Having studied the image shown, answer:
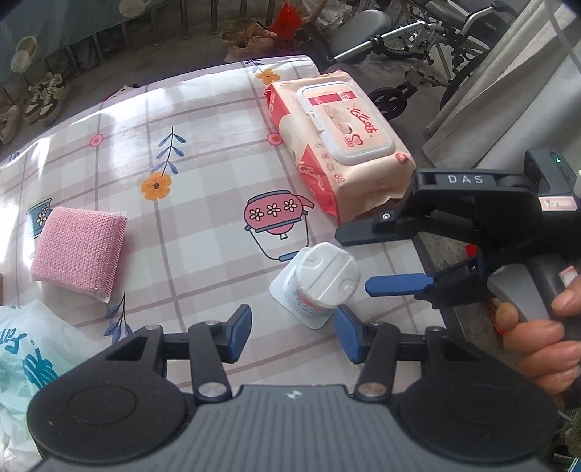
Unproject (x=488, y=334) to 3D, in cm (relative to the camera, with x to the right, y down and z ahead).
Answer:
(71.8, 31.6, 76.9)

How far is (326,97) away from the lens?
0.27 metres

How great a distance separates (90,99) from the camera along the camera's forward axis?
0.79 meters

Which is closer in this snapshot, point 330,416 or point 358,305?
point 330,416

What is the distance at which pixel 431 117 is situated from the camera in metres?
1.03

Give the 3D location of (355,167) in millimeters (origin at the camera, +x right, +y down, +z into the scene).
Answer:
(62, -79, 253)

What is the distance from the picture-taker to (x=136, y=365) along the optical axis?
6.4 cm

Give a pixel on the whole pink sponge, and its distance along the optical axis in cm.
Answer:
[78, 252], 20.1 cm

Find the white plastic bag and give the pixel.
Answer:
(32, 367)

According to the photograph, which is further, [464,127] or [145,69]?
[145,69]

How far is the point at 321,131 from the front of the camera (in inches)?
10.21

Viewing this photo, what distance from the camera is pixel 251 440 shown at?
4.4cm

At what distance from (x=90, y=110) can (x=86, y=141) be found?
2.71 inches

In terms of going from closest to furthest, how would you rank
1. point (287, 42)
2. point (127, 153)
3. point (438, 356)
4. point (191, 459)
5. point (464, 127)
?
point (191, 459) → point (438, 356) → point (127, 153) → point (464, 127) → point (287, 42)

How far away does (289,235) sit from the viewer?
275mm

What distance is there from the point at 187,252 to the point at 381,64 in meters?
1.42

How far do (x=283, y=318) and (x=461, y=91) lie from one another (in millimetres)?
998

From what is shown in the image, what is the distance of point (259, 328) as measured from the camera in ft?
0.79

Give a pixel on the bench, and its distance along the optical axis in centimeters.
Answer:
(203,225), 26.4 centimeters

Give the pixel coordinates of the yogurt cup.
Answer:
(324, 281)

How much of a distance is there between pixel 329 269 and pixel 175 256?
0.15 meters
